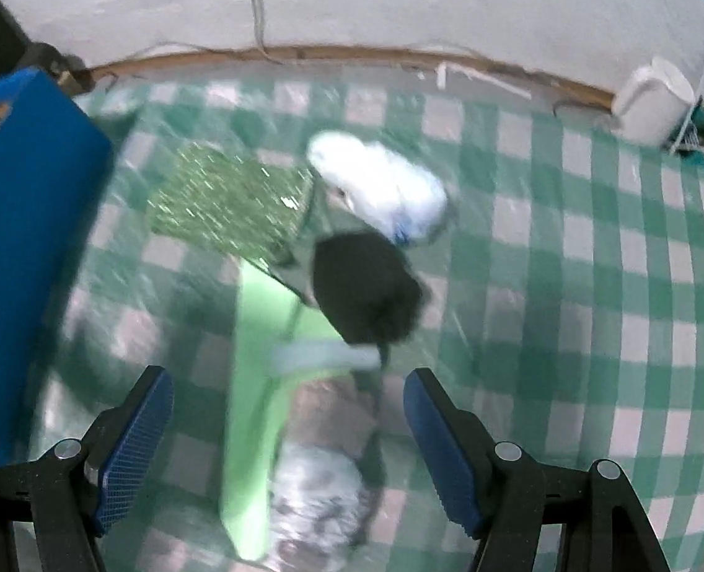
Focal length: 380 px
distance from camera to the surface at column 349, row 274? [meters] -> 0.205 meters
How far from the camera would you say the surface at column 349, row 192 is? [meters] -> 0.232 meters
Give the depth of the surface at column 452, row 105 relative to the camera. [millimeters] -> 262 millimeters
